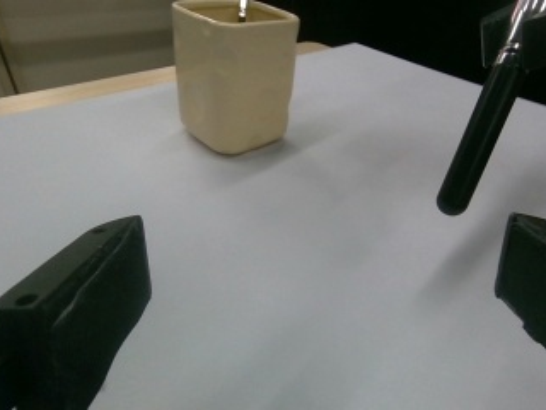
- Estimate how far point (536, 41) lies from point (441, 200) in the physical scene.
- roughly 0.084 m
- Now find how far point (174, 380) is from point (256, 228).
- roughly 0.113 m
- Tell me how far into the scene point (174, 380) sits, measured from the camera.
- roughly 0.172 m
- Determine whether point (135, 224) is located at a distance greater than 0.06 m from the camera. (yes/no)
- yes
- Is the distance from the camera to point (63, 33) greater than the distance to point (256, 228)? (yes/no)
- yes
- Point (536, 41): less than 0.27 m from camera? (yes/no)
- yes
